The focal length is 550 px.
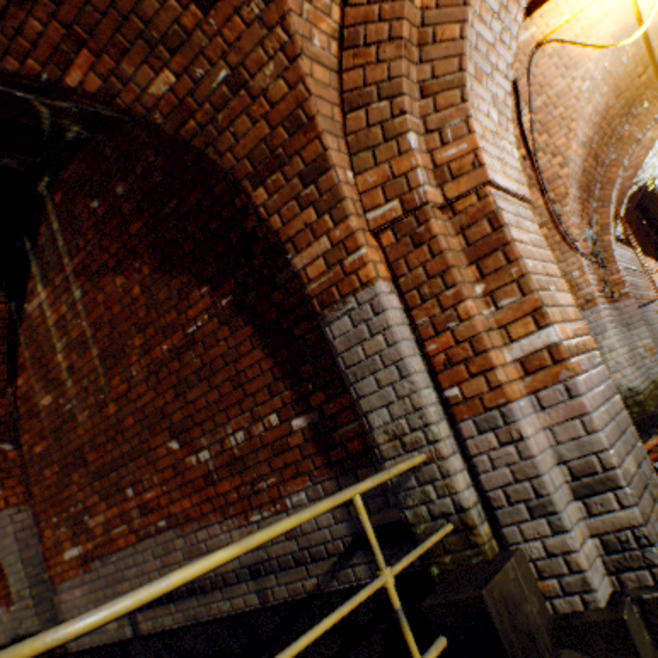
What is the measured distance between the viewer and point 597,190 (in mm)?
8153

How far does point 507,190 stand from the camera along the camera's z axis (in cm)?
296

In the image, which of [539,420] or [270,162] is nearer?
[539,420]

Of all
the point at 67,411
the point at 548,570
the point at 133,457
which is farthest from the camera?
the point at 67,411

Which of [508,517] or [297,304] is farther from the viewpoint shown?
[297,304]

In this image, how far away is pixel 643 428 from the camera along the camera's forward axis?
6.70 m

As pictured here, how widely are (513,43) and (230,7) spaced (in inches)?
66.2

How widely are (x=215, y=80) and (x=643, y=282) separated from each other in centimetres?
1131

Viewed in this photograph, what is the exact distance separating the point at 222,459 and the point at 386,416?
1.65 m

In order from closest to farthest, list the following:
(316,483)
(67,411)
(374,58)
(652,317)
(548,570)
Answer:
(548,570), (374,58), (316,483), (67,411), (652,317)

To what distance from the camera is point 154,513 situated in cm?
466

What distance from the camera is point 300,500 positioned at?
11.9 ft

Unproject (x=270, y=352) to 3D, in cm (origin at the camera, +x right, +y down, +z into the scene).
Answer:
(-38, 16, 375)

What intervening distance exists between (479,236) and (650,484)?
1598mm

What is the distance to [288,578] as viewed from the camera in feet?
12.2

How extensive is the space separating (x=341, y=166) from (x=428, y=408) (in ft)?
4.63

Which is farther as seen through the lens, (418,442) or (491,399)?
(418,442)

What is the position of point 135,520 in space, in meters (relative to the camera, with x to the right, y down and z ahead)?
(-1.63, 1.65, 4.83)

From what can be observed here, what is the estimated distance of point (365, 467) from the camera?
329cm

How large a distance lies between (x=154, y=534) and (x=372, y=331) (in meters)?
2.93

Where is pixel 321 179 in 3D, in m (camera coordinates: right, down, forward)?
(-0.02, -0.82, 3.07)

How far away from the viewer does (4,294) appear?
5.92 m

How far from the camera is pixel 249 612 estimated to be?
3.86 m
